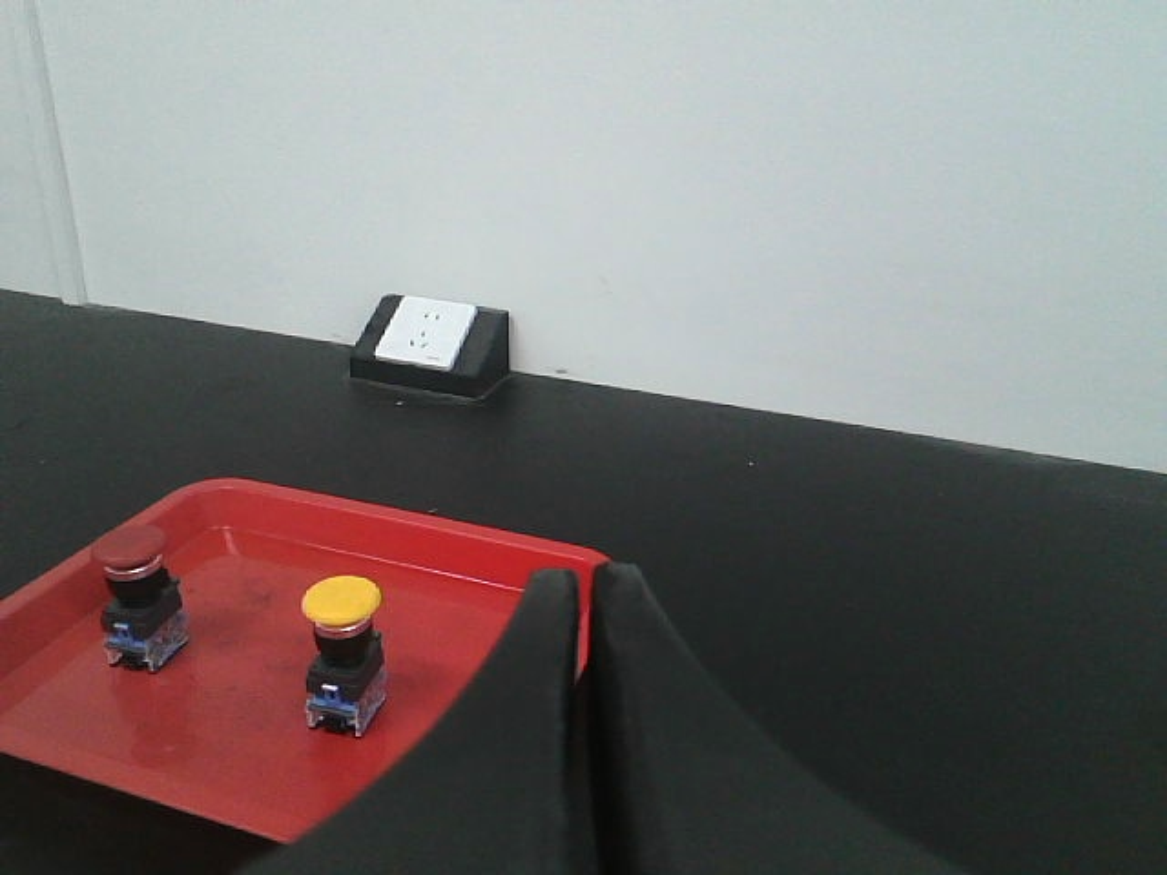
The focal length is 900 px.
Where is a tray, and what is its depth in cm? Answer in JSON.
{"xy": [205, 737], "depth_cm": 46.8}
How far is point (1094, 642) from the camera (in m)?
0.584
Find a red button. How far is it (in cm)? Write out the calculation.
Pixel: (128, 547)
Endpoints: (92, 547), (163, 547)
Size in the image = 163 - 92 = 71 px
Actual size ≈ 3.8 cm
Depth = focal length * actual size / size in the image = 900 * 3.8 / 71 = 48.2 cm
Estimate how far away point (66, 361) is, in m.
0.950
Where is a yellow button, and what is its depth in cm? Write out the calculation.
Pixel: (347, 600)
Endpoints: (301, 601), (380, 601)
Size in the image = 380 - 301 = 79 px
Actual size ≈ 3.9 cm
Depth = focal length * actual size / size in the image = 900 * 3.9 / 79 = 44.4 cm
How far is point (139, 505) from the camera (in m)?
0.687
